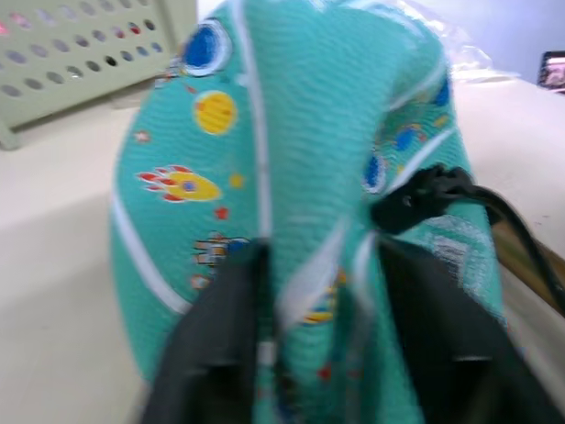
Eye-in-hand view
point [206, 299] z distance from camera (millimetres)	68
front-most of point [367, 381], point [422, 109]	point [367, 381]
point [425, 418] vs point [186, 177] farther	point [186, 177]
point [1, 101] compared to point [449, 197], nearer	point [449, 197]
spatial distance point [425, 418] to point [367, 381] (millimetres)	19
